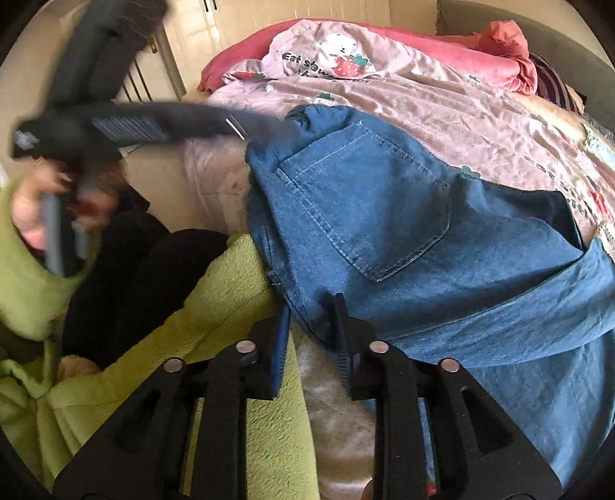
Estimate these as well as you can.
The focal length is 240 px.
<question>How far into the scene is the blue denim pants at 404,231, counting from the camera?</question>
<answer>15 centimetres.</answer>
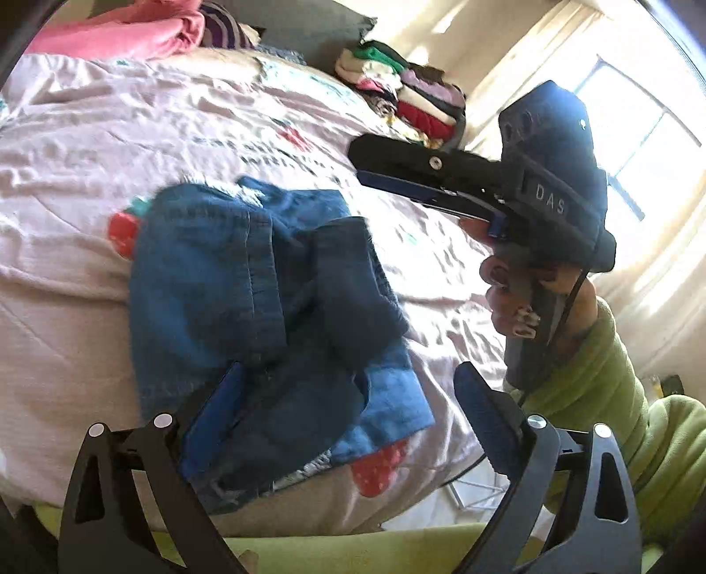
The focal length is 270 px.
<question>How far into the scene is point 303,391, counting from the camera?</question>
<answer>12 centimetres.</answer>
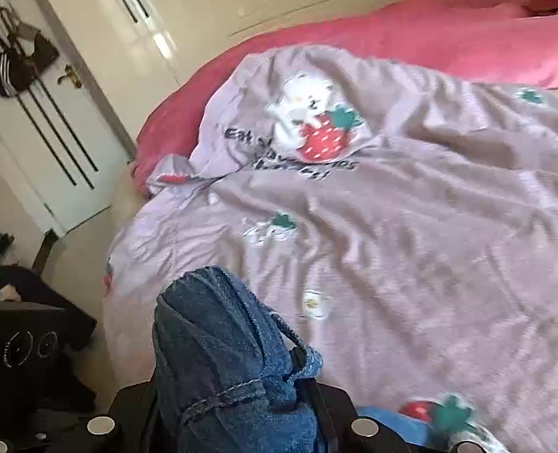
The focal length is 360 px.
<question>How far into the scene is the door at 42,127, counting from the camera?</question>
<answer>211 centimetres.</answer>
